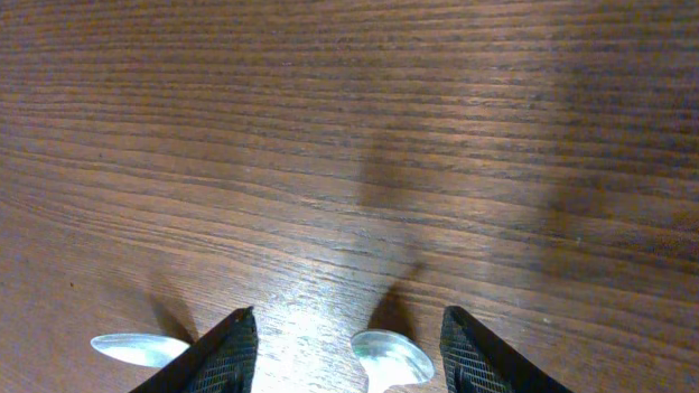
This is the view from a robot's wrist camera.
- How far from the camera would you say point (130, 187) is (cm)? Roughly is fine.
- 15 cm.
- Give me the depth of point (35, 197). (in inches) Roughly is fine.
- 7 in.
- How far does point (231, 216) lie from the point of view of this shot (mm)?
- 131 mm.
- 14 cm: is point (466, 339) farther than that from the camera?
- No.
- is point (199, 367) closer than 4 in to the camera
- Yes.
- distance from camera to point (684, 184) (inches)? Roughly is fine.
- 3 in.
